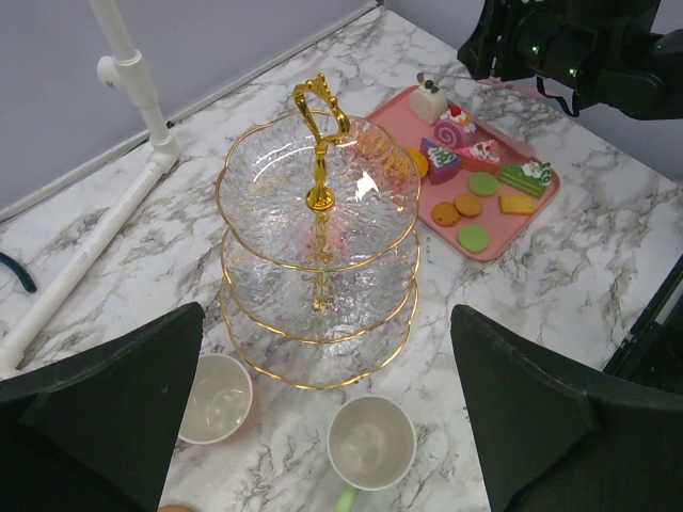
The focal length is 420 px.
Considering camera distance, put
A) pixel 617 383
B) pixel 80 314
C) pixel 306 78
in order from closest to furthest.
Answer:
pixel 617 383
pixel 80 314
pixel 306 78

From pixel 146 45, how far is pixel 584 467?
71.2 centimetres

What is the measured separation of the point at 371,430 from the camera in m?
0.461

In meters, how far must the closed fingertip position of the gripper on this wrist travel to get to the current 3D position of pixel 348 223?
0.197

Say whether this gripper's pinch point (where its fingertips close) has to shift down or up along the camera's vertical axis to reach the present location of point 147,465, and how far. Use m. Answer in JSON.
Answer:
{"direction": "down", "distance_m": 0.034}

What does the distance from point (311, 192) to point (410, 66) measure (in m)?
0.544

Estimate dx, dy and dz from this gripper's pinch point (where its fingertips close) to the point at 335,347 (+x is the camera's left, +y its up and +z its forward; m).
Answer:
(0.005, -0.088, 0.369)

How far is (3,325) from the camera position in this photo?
51.3 cm

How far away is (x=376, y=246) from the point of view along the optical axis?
31.7cm

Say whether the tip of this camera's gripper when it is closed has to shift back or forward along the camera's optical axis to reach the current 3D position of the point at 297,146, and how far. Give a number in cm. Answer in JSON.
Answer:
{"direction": "forward", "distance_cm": 20.8}

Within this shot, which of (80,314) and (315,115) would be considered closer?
(315,115)

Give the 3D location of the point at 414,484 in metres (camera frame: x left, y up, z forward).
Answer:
(-0.075, -0.242, 0.449)

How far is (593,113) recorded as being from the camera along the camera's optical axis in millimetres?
717

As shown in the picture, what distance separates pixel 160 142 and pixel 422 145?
0.390 m

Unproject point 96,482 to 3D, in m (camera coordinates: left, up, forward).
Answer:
(0.052, -0.046, 0.086)

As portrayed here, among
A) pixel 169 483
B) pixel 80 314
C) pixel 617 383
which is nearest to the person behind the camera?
pixel 617 383

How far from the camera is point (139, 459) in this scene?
103 millimetres

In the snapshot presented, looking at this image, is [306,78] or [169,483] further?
[306,78]

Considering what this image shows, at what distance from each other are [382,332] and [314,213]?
23.6 centimetres

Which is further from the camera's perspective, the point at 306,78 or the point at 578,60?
the point at 306,78

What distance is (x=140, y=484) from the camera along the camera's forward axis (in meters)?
0.104

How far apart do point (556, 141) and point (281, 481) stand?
0.659m

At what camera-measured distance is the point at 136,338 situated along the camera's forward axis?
108 millimetres

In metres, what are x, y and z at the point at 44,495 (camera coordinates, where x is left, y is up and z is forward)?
(0.053, -0.041, 0.073)

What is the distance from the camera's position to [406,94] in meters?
0.729

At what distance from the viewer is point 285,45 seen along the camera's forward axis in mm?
783

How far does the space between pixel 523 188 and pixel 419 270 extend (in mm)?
216
